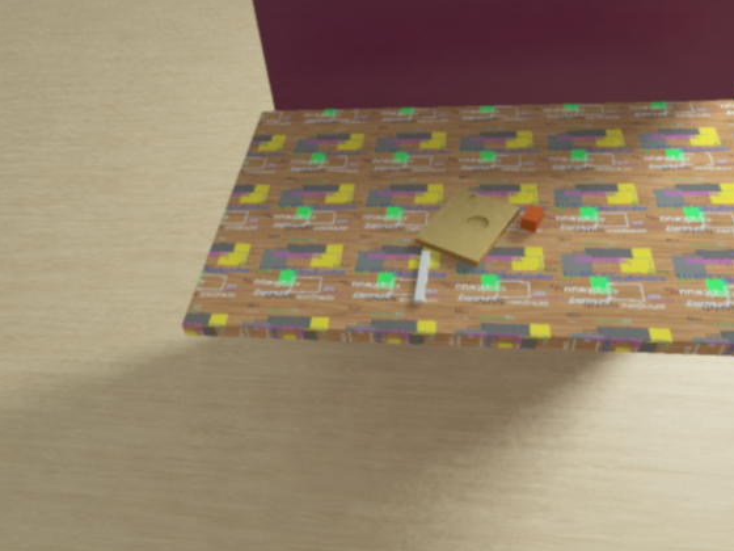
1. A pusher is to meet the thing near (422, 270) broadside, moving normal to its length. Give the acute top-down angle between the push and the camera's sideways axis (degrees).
14
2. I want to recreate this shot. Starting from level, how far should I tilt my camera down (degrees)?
46
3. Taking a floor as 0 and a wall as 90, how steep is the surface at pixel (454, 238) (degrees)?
0
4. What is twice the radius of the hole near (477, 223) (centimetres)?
4
